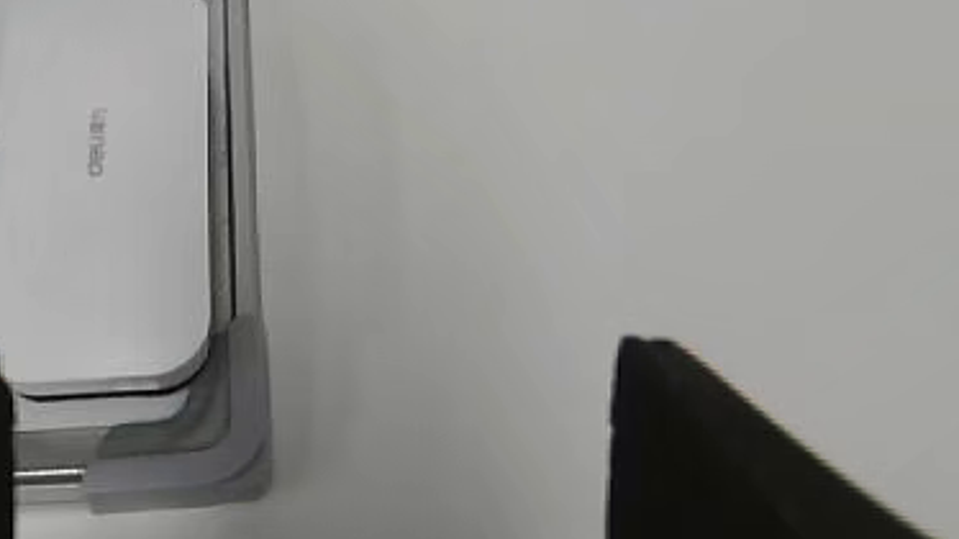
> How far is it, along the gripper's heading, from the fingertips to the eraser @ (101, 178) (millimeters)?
212
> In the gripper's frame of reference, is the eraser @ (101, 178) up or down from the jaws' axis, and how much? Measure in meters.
down by 0.071
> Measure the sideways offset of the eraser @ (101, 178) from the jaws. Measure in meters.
left by 0.052
